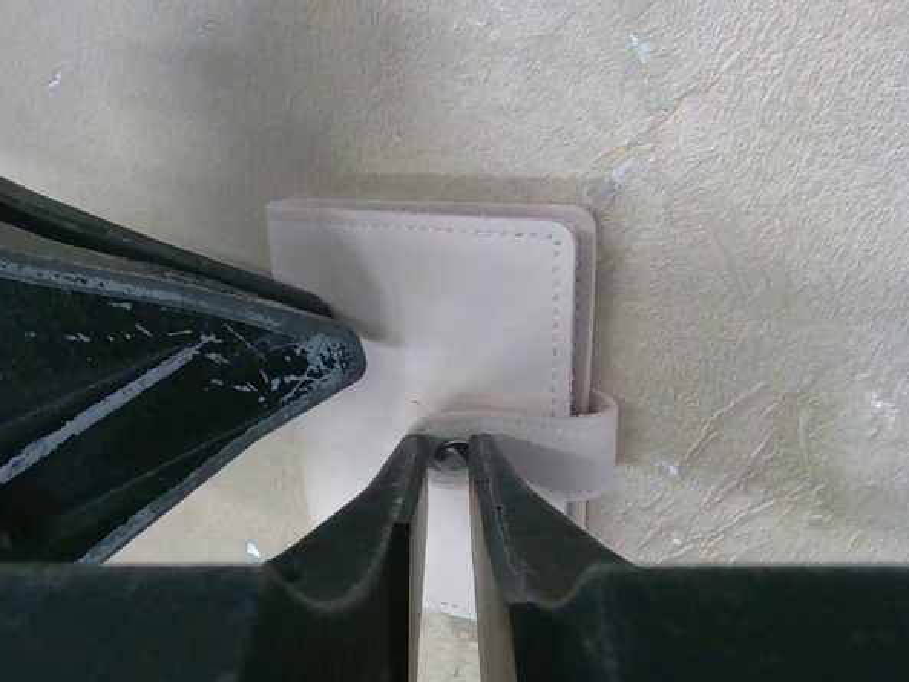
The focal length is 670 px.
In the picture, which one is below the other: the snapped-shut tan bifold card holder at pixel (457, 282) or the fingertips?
The fingertips.
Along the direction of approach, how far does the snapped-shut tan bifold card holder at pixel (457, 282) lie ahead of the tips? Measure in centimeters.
2.2 centimeters forward.
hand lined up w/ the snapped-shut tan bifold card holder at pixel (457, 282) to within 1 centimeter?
No.
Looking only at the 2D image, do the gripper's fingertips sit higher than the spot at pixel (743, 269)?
No.
